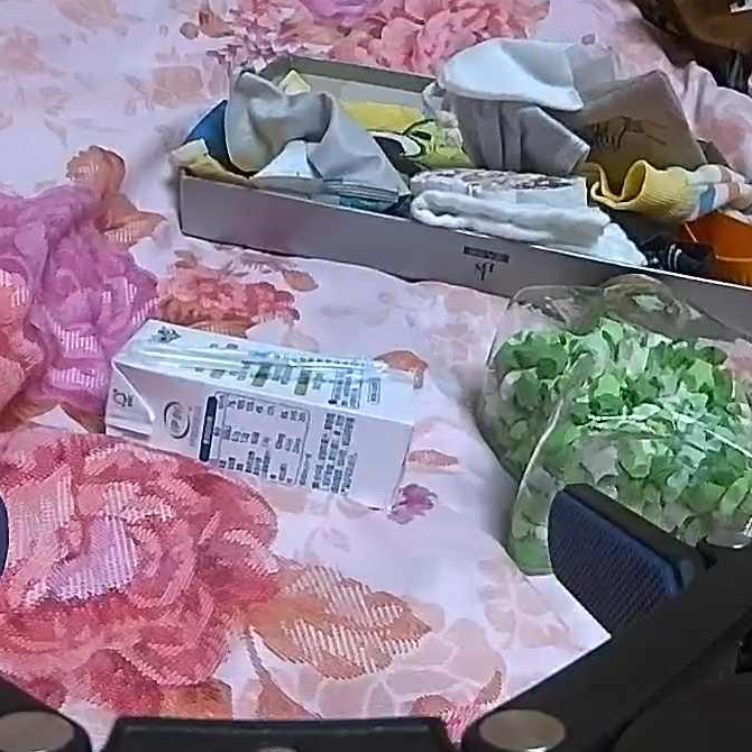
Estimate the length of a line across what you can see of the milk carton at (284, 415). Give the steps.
True size ≈ 10.9 cm
Edges: (110, 378), (410, 443)
Apparent size = √((410 − 110)² + (443 − 378)²) = 307 px
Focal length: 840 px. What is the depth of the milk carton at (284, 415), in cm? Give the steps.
Distance = focal length × true size ÷ apparent size = 840 × 10.9 ÷ 307 = 29.8 cm
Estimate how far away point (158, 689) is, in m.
0.199
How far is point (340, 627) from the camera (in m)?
0.229
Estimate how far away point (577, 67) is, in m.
0.467
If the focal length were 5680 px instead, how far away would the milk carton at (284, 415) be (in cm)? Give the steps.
Distance = focal length × true size ÷ apparent size = 5680 × 10.9 ÷ 307 = 201.7 cm
